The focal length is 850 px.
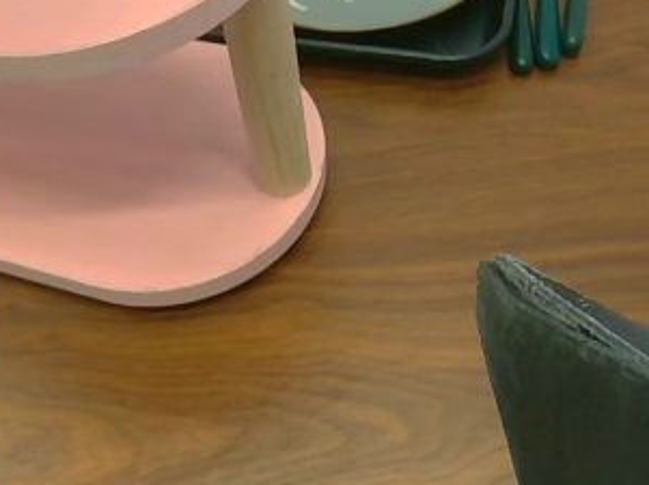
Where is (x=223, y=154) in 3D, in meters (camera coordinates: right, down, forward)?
(-0.056, -0.049, 0.464)

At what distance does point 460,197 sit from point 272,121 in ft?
0.423

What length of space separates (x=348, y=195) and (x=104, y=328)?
0.152 metres

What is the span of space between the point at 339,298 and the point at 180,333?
8.4 cm

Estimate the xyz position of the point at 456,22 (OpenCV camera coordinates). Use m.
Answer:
(0.083, -0.139, 0.537)

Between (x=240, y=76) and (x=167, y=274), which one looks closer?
(x=240, y=76)

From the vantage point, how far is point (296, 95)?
1.291ft

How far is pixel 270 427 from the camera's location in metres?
0.408

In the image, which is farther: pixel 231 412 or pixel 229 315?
pixel 229 315

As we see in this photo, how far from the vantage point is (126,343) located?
1.432ft

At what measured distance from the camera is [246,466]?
15.68 inches

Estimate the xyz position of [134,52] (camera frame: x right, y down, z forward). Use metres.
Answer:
(-0.067, -0.067, 0.290)

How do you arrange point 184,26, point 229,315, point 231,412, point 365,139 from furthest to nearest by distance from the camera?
point 365,139 → point 229,315 → point 231,412 → point 184,26

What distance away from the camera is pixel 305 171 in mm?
441

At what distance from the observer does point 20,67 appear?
287 mm

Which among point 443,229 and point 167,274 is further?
point 443,229

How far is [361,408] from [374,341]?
0.036 m

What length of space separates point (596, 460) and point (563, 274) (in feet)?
1.146

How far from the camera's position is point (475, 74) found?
20.64 inches

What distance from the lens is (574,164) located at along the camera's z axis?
1.584 feet

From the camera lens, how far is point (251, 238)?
0.433 metres

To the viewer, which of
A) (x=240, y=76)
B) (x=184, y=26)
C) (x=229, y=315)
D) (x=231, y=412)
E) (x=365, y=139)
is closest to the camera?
(x=184, y=26)

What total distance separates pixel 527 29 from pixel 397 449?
27.6cm
